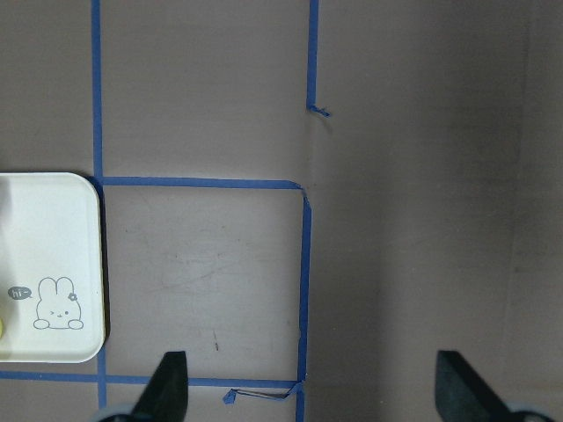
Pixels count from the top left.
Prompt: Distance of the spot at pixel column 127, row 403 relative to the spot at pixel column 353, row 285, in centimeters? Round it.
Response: 31 cm

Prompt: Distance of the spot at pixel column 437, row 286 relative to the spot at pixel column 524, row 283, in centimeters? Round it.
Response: 10 cm

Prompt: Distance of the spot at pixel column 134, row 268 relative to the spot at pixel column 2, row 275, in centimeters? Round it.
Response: 16 cm

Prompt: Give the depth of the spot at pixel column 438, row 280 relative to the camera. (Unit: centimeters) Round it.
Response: 48 cm

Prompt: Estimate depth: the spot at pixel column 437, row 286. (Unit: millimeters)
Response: 477 mm

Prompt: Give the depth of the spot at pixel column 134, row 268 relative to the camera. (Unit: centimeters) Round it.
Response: 48 cm

